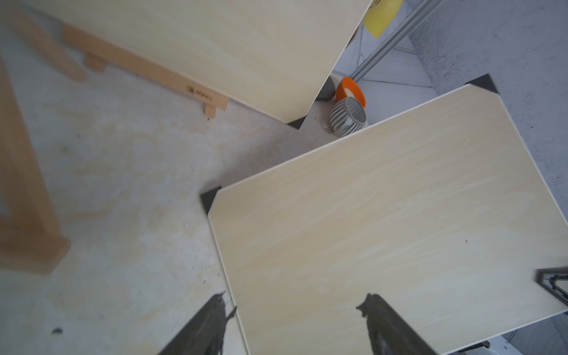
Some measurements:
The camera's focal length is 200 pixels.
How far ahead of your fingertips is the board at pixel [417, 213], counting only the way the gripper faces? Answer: 13.5 centimetres
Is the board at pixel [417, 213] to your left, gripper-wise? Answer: no
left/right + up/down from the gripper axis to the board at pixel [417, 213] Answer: right 15.0 centimetres, then down 4.4 centimetres
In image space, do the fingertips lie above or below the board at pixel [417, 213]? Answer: below
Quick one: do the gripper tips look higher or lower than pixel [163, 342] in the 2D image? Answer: higher
